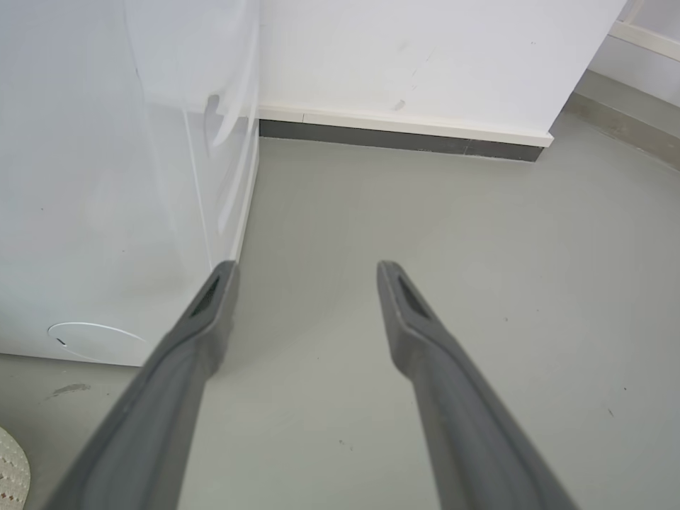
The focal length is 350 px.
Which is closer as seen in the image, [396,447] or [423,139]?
[396,447]

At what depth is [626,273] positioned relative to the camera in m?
0.710

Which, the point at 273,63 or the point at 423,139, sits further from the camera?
the point at 423,139

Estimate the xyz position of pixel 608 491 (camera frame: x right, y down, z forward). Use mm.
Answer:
(329, 291, 445)

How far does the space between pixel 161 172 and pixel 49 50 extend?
75mm

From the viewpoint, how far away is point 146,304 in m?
0.295

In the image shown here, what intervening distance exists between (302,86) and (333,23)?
14.0cm

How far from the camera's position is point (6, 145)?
0.545 ft

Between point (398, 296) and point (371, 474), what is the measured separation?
0.398 meters

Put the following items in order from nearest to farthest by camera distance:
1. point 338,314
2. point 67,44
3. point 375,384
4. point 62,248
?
point 67,44 → point 62,248 → point 375,384 → point 338,314

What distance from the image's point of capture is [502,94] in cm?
78.2

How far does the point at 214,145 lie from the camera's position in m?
0.323

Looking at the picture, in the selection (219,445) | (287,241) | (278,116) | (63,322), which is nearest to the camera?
(63,322)

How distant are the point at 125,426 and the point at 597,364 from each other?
2.221ft

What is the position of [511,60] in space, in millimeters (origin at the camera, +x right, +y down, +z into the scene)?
(347, -395, 731)

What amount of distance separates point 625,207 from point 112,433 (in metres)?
1.070

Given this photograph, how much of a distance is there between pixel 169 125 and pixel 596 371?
0.654 m

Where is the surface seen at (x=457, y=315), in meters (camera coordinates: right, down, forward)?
(0.187, 0.097, 0.579)

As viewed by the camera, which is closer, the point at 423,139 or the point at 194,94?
the point at 194,94

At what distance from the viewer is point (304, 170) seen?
0.771m

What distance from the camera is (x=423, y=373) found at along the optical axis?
81 mm

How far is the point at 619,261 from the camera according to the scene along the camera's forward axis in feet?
2.388

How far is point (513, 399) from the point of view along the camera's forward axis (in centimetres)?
50.3
